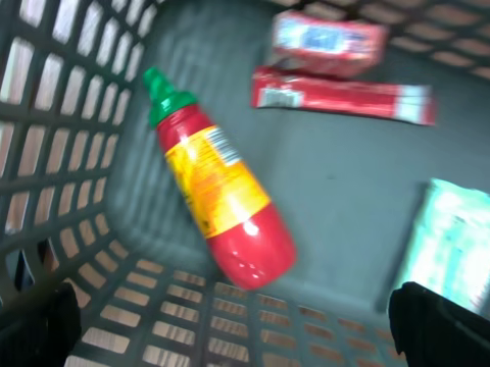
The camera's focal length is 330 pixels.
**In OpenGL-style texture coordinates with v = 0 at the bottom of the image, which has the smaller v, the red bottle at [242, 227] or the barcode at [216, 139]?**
The red bottle.

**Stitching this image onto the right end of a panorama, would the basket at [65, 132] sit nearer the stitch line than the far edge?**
Yes.

